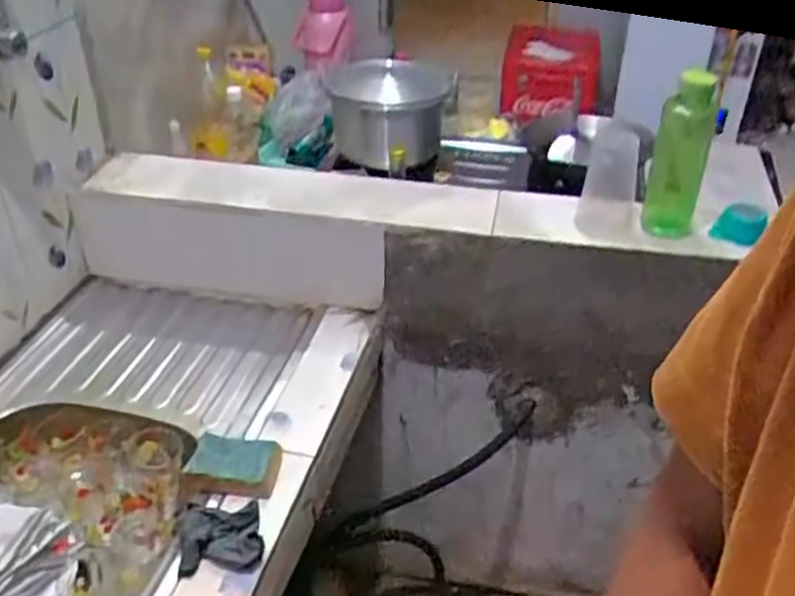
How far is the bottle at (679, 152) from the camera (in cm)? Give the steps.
Opposite edges: (700, 68), (659, 237)
Real span ~ 24.5 cm
Span in the image = sqrt((700 - 659)**2 + (237 - 68)**2) = 174 px
Focal length ~ 770 px
Distance = focal length * real span / span in the image = 770 * 24.5 / 174 = 108.4 cm
